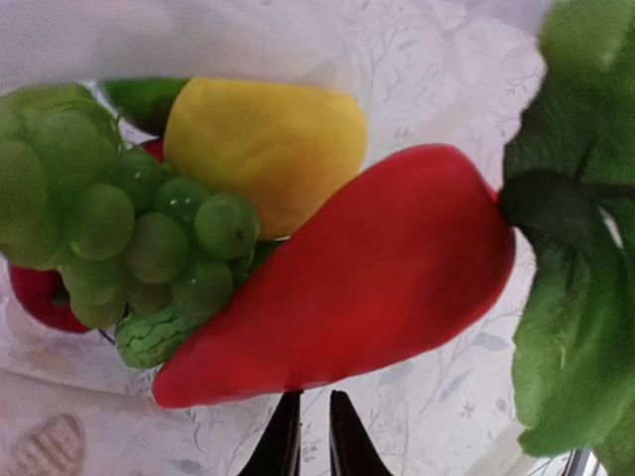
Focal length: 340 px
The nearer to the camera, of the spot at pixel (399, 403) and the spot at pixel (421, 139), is the spot at pixel (399, 403).
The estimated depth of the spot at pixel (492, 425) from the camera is 17.3 centimeters.
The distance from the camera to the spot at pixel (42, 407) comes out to 17.7 centimeters.
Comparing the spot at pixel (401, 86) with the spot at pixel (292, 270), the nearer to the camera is the spot at pixel (292, 270).
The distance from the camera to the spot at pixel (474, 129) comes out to 24.8 centimeters.
